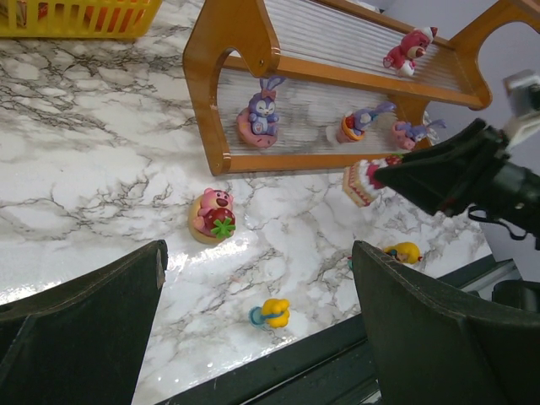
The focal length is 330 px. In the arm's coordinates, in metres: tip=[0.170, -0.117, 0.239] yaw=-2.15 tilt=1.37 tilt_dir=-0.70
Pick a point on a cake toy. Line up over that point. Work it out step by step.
Cake toy: pixel (211, 219)
Where the gripper would land: (148, 313)
Offset right in the picture ~ 0.041 m
Offset up in the picture ~ 0.094 m
Picture right, in the arm's axes = (cos(yaw), sin(yaw)) = (cos(-2.15), sin(-2.15)) = (-0.547, -0.837)
Picture up, in the arm's axes = (-sin(yaw), cos(yaw)) = (0.837, -0.547)
Move = offset right * picture right + offset up * picture up = 0.041 * (-0.547, -0.837) + 0.094 * (0.837, -0.547) = (0.056, -0.086) m
Target = tip + move = (0.170, -0.117) + (0.056, -0.086) = (0.226, -0.203) m
Length of the move = sqrt(0.056**2 + (-0.086)**2) = 0.103 m
Lined up to begin with (within 0.02 m)? 0.103 >= 0.02, so no
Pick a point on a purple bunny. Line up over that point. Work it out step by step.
Purple bunny: pixel (261, 105)
Where the gripper would land: (148, 313)
Offset right in the picture ~ 0.087 m
Offset up in the picture ~ 0.256 m
Picture right, in the arm's axes = (cos(yaw), sin(yaw)) = (cos(-2.15), sin(-2.15)) = (-0.547, -0.837)
Picture up, in the arm's axes = (-sin(yaw), cos(yaw)) = (0.837, -0.547)
Move = offset right * picture right + offset up * picture up = 0.087 * (-0.547, -0.837) + 0.256 * (0.837, -0.547) = (0.167, -0.213) m
Target = tip + move = (0.170, -0.117) + (0.167, -0.213) = (0.337, -0.330) m
Length of the move = sqrt(0.167**2 + (-0.213)**2) = 0.271 m
Lined up to begin with (within 0.02 m)? 0.271 >= 0.02, so no
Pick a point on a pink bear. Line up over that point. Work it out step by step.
Pink bear: pixel (214, 198)
Where the gripper would land: (148, 313)
Offset right in the picture ~ 0.046 m
Offset up in the picture ~ 0.123 m
Picture right, in the arm's axes = (cos(yaw), sin(yaw)) = (cos(-2.15), sin(-2.15)) = (-0.547, -0.837)
Picture up, in the arm's axes = (-sin(yaw), cos(yaw)) = (0.837, -0.547)
Move = offset right * picture right + offset up * picture up = 0.046 * (-0.547, -0.837) + 0.123 * (0.837, -0.547) = (0.078, -0.106) m
Target = tip + move = (0.170, -0.117) + (0.078, -0.106) = (0.248, -0.223) m
Length of the move = sqrt(0.078**2 + (-0.106)**2) = 0.132 m
Lined up to begin with (within 0.02 m)? 0.132 >= 0.02, so no
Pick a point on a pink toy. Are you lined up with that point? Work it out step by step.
Pink toy: pixel (415, 42)
Where the gripper would land: (148, 313)
Offset right in the picture ~ 0.234 m
Offset up in the picture ~ 0.320 m
Picture right, in the arm's axes = (cos(yaw), sin(yaw)) = (cos(-2.15), sin(-2.15)) = (-0.547, -0.837)
Picture up, in the arm's axes = (-sin(yaw), cos(yaw)) = (0.837, -0.547)
Move = offset right * picture right + offset up * picture up = 0.234 * (-0.547, -0.837) + 0.320 * (0.837, -0.547) = (0.140, -0.371) m
Target = tip + move = (0.170, -0.117) + (0.140, -0.371) = (0.310, -0.488) m
Length of the move = sqrt(0.140**2 + (-0.371)**2) = 0.397 m
Lined up (within 0.02 m)? 0.397 >= 0.02, so no
